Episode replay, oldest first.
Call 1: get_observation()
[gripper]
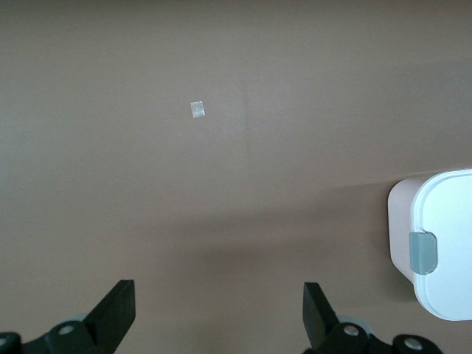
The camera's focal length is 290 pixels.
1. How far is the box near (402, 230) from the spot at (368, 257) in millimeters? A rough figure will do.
~115 mm.
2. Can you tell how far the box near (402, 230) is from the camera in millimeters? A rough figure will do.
~497 mm.
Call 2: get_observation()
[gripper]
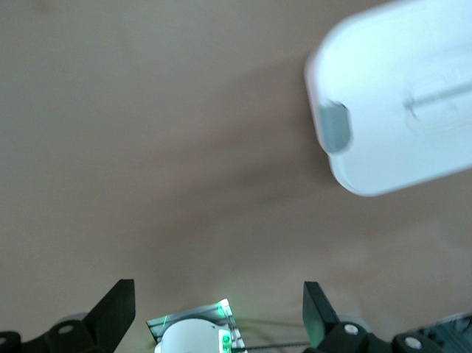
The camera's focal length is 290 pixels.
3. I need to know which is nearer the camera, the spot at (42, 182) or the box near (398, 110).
The box near (398, 110).
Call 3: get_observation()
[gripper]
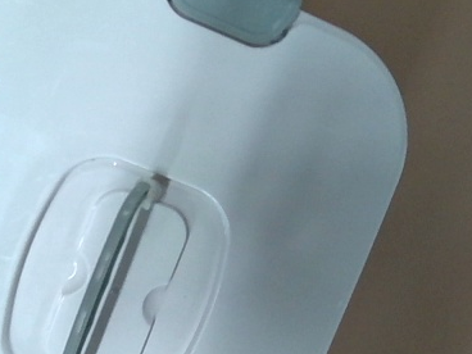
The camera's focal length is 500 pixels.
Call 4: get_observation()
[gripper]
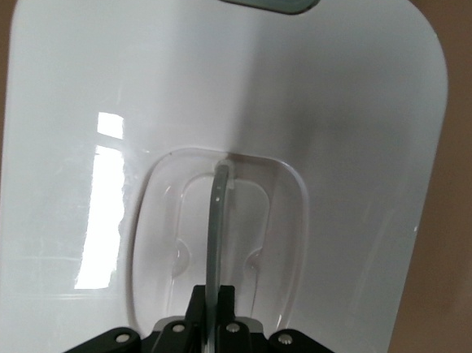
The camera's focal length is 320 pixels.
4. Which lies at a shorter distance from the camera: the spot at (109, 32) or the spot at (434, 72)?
The spot at (109, 32).
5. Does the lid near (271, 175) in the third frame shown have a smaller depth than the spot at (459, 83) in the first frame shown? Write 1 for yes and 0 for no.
1
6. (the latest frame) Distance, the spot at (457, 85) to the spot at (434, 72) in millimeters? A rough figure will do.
~142 mm.
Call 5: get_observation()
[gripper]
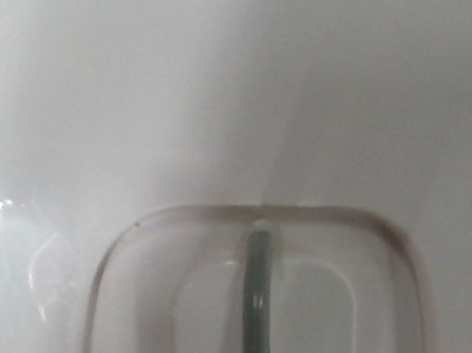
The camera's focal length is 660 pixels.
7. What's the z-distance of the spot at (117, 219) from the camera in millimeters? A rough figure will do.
~185 mm.
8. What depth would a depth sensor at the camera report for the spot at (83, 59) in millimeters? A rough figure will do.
~181 mm.
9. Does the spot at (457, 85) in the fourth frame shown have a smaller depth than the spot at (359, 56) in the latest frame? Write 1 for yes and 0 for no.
0
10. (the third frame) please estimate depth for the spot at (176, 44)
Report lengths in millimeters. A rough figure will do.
~256 mm.
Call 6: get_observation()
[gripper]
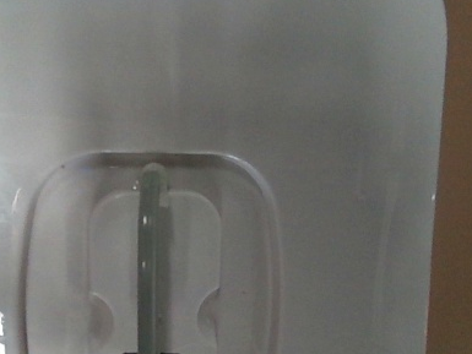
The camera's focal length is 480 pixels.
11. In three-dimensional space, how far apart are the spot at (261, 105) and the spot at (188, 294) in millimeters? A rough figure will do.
~81 mm.
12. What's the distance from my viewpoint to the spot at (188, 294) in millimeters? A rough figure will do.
~187 mm.
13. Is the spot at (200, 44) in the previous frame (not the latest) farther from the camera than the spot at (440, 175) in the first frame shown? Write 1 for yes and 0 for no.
0
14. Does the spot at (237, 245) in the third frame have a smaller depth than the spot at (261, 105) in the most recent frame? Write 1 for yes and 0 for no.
0
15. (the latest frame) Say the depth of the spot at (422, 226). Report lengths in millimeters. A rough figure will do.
~219 mm.
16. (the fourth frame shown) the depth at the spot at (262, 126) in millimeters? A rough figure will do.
~191 mm.
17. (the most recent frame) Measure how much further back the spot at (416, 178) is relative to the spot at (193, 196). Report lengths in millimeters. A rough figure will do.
~29 mm.
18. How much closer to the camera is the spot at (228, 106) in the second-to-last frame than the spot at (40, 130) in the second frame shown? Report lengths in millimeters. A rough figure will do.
289 mm.
